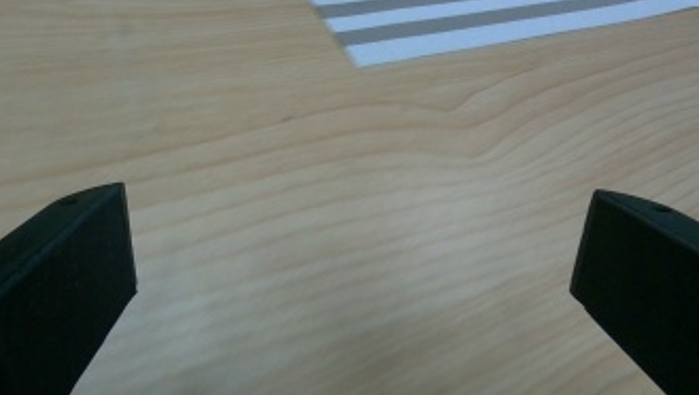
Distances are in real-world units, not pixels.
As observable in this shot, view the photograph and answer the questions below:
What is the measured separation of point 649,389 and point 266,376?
0.105 metres

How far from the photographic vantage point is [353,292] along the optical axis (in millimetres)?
137

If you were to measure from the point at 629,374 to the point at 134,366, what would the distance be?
0.135 meters

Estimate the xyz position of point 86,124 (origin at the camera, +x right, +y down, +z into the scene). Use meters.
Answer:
(-0.095, -0.026, 0.158)

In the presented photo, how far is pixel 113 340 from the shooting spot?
117 mm

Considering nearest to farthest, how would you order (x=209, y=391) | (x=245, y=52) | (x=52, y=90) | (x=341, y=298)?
(x=209, y=391) → (x=341, y=298) → (x=52, y=90) → (x=245, y=52)

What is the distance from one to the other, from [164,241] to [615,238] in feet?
0.378

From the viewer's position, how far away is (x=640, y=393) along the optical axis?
134 mm

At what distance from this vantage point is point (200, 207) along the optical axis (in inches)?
5.73

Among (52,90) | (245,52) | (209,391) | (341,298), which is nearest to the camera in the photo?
(209,391)

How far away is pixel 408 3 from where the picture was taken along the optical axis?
0.238m

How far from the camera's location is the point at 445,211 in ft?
0.527

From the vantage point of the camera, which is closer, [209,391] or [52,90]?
[209,391]

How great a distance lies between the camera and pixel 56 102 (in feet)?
0.530

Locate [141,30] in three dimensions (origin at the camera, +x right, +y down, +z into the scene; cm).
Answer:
(-9.1, -7.3, 19.3)

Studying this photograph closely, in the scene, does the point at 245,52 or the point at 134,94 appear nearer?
the point at 134,94

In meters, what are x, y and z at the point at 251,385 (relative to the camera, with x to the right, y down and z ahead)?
(-0.025, 0.048, 0.117)

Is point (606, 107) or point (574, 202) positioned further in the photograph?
point (606, 107)

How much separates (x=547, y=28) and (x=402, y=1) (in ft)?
0.246

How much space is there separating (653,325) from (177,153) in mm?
139

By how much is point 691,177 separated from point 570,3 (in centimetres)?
12.3

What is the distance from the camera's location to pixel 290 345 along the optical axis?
0.124 m

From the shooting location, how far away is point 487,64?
0.707ft
